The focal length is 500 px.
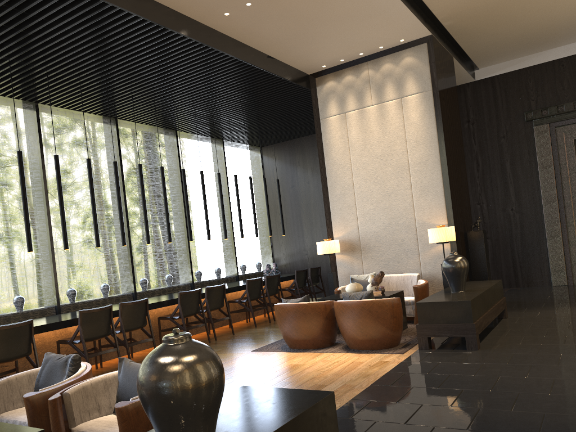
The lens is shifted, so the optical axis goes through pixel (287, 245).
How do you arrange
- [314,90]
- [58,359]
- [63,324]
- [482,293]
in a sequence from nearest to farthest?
[58,359] < [482,293] < [63,324] < [314,90]

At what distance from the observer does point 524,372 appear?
13.7ft

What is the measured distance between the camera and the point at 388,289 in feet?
25.1

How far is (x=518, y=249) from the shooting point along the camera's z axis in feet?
31.8

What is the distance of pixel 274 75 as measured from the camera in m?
7.70

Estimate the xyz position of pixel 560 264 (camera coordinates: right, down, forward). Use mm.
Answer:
(5083, 357, 9288)

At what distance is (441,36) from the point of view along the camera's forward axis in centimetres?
788

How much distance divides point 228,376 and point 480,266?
14.7ft

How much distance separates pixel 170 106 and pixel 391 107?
3.75m

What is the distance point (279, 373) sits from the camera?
5.09 metres

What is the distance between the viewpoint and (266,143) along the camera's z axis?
40.7 ft

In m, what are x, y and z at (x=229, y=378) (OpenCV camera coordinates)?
(-0.60, 1.37, 5.11)

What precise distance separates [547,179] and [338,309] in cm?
592

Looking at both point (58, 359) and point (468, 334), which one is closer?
point (58, 359)

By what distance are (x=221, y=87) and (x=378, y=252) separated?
3.67 metres

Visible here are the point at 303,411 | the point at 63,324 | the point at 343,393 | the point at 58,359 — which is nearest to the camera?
the point at 303,411

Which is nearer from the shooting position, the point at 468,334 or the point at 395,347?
the point at 468,334

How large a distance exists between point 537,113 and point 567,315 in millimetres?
4560

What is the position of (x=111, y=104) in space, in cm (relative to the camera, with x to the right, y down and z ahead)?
(-291, -232, 819)

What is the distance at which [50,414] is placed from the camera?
2907 mm

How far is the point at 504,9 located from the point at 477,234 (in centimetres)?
333

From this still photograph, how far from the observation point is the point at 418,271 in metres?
7.71

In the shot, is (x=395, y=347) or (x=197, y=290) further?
(x=197, y=290)
